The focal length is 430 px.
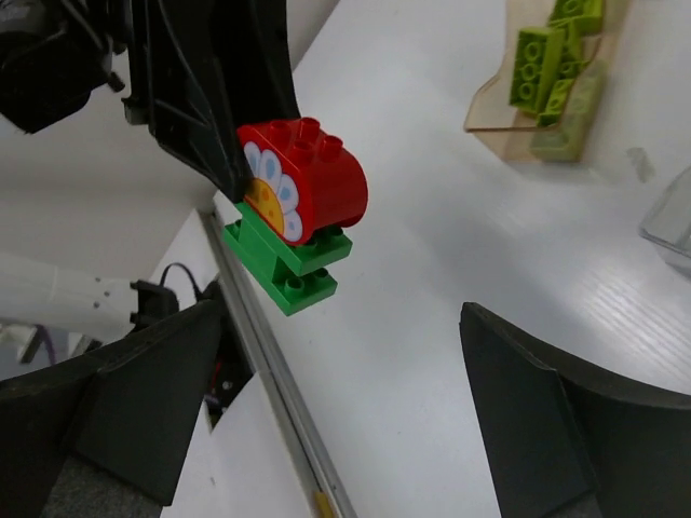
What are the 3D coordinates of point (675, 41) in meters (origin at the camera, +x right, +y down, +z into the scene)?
(0.245, -0.164, 0.321)

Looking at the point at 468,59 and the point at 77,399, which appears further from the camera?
the point at 468,59

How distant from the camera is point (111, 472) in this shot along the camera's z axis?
84mm

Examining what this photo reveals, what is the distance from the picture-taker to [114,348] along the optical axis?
0.10 metres

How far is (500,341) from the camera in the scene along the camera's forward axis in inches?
4.14

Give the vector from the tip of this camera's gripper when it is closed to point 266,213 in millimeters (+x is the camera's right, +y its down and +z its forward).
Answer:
(-35, -39, 44)

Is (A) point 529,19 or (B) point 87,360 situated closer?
(B) point 87,360

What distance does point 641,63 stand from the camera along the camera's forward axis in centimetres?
33.3

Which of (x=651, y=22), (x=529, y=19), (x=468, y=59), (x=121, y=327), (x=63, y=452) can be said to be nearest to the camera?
(x=63, y=452)

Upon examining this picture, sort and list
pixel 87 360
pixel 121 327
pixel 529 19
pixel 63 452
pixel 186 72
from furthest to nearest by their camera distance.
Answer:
pixel 121 327
pixel 529 19
pixel 186 72
pixel 87 360
pixel 63 452

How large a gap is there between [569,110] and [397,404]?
0.945 feet

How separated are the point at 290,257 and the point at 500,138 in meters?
0.23

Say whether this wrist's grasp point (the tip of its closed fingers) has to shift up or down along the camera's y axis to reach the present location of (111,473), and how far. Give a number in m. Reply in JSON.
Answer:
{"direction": "down", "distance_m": 0.024}

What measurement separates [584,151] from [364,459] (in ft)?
1.11

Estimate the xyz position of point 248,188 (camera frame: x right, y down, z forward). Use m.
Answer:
(-0.050, -0.032, 0.198)

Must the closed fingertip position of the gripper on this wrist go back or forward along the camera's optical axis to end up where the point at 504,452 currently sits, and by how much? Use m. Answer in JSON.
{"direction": "back", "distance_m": 0.047}

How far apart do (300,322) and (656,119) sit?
0.40m

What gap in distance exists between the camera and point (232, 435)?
54.7cm

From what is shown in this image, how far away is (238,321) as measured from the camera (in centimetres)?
59.0

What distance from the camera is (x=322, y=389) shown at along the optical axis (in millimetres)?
468

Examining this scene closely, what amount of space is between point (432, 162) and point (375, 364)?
0.22 metres

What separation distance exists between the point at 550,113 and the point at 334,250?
254mm

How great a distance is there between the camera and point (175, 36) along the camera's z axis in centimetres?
18.7

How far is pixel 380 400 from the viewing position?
41.2 centimetres

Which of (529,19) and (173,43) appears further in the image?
(529,19)

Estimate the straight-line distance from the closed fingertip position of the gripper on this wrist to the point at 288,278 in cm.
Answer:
6.6

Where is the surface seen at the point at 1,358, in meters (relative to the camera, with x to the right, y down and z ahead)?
(-1.281, 0.373, 1.519)
